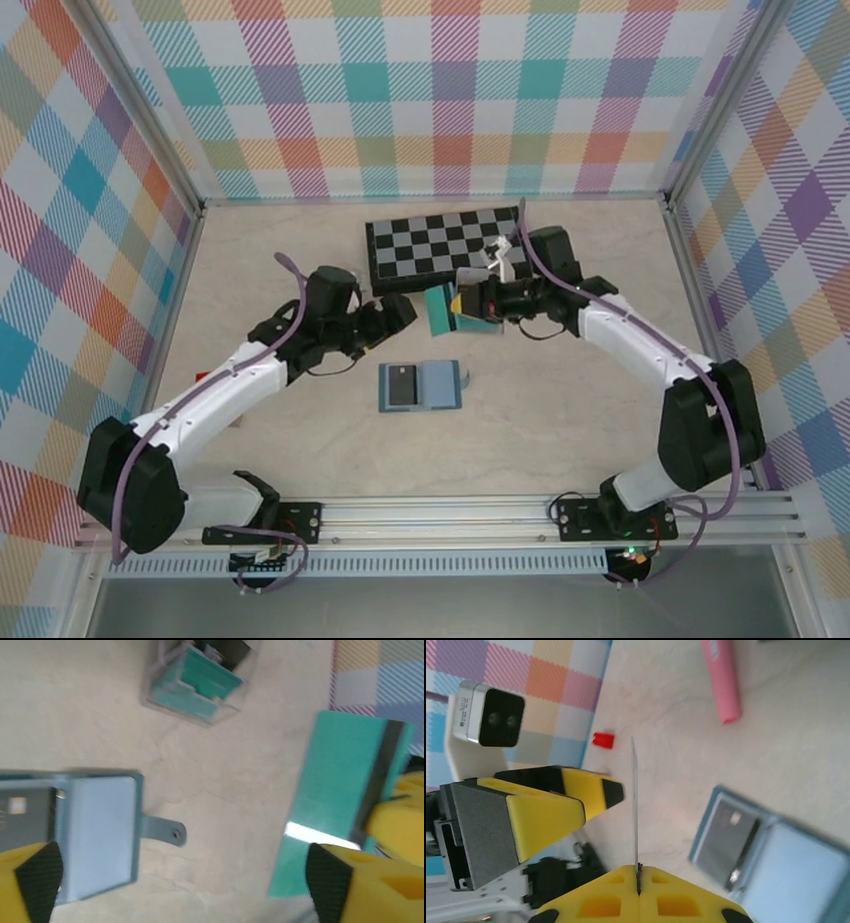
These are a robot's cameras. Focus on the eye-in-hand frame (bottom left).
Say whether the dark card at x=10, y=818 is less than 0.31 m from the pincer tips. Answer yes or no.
Yes
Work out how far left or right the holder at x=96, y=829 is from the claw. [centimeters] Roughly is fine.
7 cm to the left
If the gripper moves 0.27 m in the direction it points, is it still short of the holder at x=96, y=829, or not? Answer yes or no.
No
